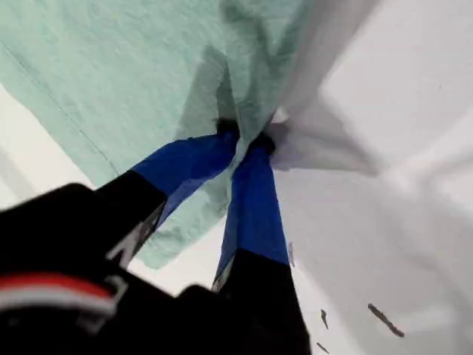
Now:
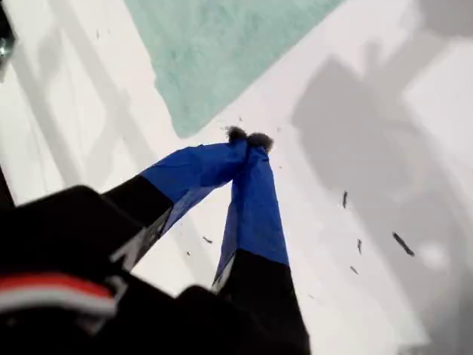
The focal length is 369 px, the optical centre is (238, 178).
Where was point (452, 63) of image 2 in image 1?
[373, 64]
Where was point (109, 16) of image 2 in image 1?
out of view
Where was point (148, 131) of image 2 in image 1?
[35, 177]
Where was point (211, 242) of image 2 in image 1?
hidden
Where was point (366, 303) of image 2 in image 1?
out of view
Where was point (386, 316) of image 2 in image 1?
out of view
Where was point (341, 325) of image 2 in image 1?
out of view
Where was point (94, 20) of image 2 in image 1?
out of view
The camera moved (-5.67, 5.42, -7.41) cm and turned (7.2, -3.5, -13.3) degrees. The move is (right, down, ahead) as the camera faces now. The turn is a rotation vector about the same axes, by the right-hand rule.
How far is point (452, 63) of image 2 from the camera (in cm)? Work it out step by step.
Same point in image 1: (373, 64)
Lens distortion: small
Without the rotation = (373, 64) rotated by (-7.2, 3.5, 13.3) degrees = (413, 147)
Shift in y = 147 - 63 = 84 px
Pixels from centre = 147 - 178 = -31 px
Depth = (focal length * move down - pixels from centre * move ahead) / shift = (369 * 5.42 - (-31) * (-7.41)) / 84 = (1999.98 - 229.71) / 84 = 1770.27 / 84 = 21.1 cm
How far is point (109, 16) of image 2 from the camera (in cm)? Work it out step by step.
Same point in image 1: out of view, so can't triangulate
Estimated depth ≈ 42.6 cm
